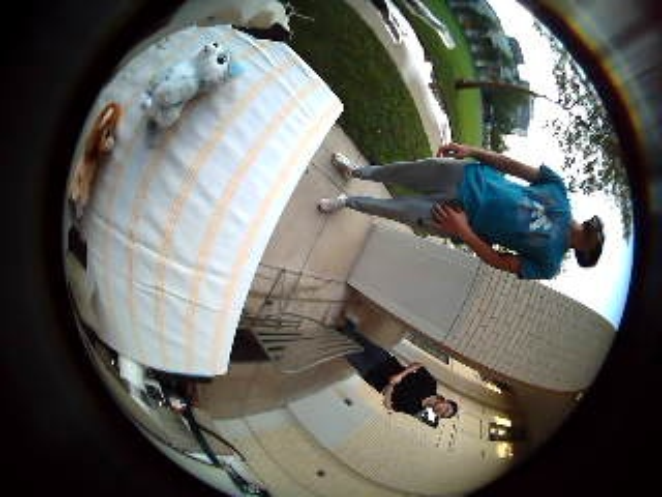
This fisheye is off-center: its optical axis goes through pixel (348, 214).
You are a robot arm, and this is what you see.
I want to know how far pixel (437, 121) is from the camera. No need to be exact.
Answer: 220 cm from the camera.
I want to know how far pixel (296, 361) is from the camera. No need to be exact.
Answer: 35 cm from the camera.
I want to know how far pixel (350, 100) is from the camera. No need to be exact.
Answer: 103 cm from the camera.
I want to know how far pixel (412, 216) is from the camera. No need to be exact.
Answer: 81 cm from the camera.
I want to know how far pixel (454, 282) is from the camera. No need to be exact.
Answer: 113 cm from the camera.
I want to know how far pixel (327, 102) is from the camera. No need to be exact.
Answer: 26 cm from the camera.
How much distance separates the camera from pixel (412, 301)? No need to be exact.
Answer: Estimated at 129 cm.
